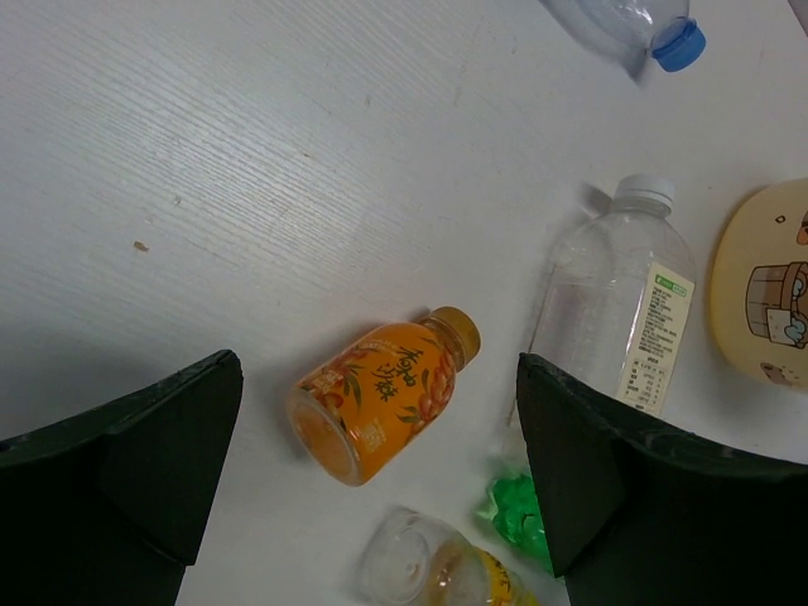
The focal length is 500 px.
In the picture, does the path from the orange bottle to the pale label go down or up?
up
The orange bottle stays put; if you carried the pale label there, would you move it right or left across the image?
left
